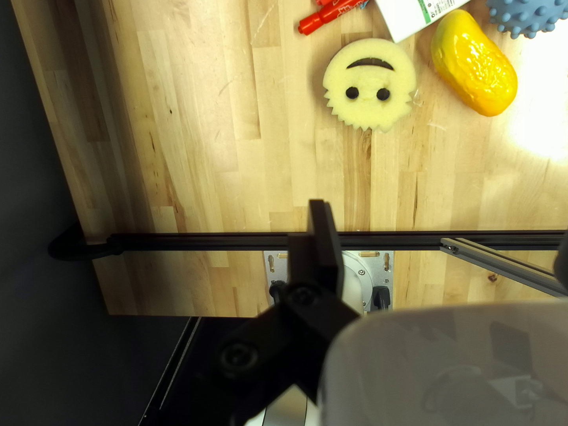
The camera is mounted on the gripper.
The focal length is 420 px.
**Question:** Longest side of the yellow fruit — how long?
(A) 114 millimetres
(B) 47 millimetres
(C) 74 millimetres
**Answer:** (A) 114 millimetres

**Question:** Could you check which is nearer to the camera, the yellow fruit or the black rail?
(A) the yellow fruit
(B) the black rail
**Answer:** (A) the yellow fruit

